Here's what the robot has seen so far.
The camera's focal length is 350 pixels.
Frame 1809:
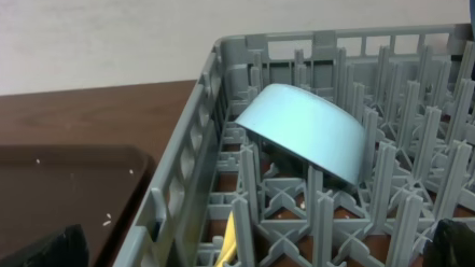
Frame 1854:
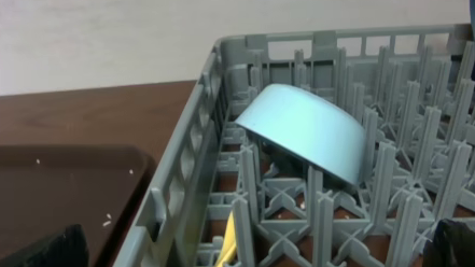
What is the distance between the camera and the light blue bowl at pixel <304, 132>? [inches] Close to 10.1 inches.
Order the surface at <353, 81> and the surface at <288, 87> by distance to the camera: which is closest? The surface at <288, 87> is nearer the lens.
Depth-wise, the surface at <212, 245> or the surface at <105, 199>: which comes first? I'd say the surface at <212, 245>.
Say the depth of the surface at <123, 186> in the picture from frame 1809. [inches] It's about 15.2 inches away.
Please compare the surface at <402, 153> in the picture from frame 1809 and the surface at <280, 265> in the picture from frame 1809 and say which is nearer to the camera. Pretty sure it's the surface at <280, 265> in the picture from frame 1809.
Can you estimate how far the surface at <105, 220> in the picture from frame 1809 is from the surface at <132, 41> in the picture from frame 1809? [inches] Close to 13.2 inches.
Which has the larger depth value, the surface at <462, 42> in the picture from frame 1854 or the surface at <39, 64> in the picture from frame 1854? That's the surface at <39, 64> in the picture from frame 1854.
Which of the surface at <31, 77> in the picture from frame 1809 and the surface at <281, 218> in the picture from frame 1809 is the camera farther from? The surface at <31, 77> in the picture from frame 1809, it's more distant.
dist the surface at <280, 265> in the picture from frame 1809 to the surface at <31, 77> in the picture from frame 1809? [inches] The distance is about 21.8 inches.
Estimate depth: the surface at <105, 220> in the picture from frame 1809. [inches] I'd say 13.6 inches.
